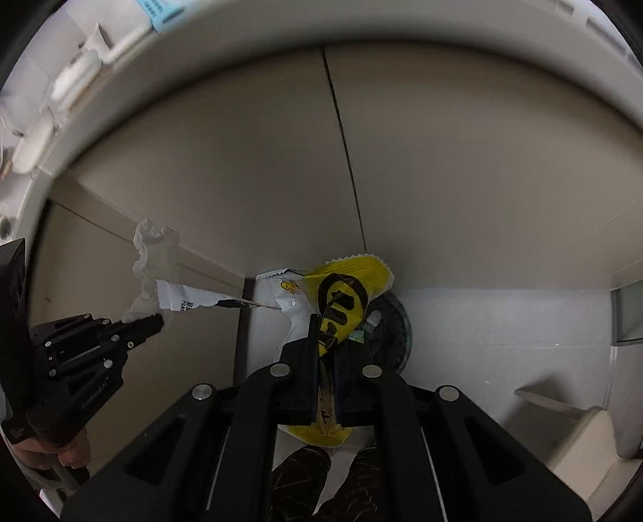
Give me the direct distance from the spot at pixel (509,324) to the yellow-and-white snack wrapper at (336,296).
About 0.899 meters
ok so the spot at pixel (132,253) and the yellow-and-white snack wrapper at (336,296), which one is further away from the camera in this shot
The spot at pixel (132,253)
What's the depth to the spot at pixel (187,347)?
About 0.568 meters
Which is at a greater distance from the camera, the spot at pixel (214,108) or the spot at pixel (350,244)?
The spot at pixel (350,244)
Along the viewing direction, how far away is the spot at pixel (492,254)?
About 0.373 meters
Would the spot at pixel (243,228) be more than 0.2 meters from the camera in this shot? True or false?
True
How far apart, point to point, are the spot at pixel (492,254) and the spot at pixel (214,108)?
About 0.454 meters
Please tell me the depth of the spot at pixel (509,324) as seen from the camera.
About 0.690 meters
